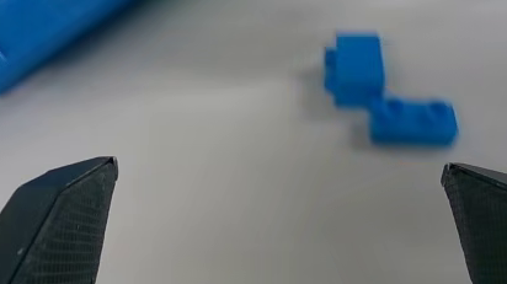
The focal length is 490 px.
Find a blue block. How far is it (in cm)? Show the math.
Position in the image: (399, 121)
Endpoints: (370, 120), (457, 124)
Apparent size = √((457 − 370)² + (124 − 120)²) = 87 px
Physical size ≈ 3.2 cm
Distance from the camera = focal length × physical size / apparent size = 490 × 3.2 / 87 = 18.0 cm
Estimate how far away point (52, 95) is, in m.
0.223
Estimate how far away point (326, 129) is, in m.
0.190
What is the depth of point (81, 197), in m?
0.081
